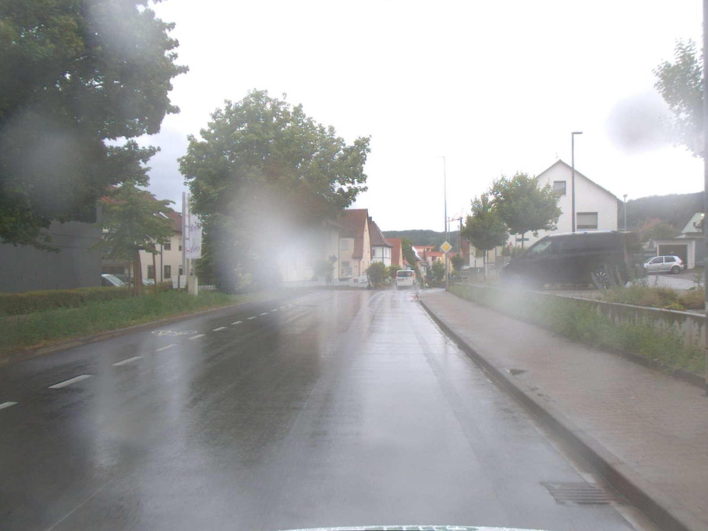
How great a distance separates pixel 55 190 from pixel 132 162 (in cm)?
230

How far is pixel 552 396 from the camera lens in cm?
785

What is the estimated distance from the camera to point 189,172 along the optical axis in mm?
41900

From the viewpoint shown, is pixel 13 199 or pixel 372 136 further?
pixel 372 136

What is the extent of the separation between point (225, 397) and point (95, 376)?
8.37ft

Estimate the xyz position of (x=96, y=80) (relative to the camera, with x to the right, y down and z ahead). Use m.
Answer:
(-3.91, -2.68, 11.05)

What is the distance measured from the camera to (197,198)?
40.5 meters

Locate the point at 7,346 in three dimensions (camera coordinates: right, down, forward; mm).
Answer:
(-5785, 1285, 12218)

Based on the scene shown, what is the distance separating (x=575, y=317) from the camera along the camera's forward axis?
13.3m

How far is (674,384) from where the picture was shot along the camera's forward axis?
26.8 feet

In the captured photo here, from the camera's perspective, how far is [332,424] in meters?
7.00

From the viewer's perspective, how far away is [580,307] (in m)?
14.2

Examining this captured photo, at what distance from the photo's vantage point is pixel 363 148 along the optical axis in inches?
1687

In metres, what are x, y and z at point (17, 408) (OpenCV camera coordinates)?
(-3.56, 1.45, 7.73)

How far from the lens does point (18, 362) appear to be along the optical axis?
36.0 feet

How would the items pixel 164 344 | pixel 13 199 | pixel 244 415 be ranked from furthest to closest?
pixel 164 344 → pixel 13 199 → pixel 244 415

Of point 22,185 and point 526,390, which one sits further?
point 22,185

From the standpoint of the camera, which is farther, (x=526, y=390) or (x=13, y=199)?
(x=13, y=199)

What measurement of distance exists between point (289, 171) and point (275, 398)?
3130cm

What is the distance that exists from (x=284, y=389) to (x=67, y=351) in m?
5.37

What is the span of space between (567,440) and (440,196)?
3908 centimetres

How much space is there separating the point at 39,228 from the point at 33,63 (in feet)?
12.6

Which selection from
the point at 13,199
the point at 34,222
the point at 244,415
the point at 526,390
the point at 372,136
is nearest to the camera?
the point at 244,415
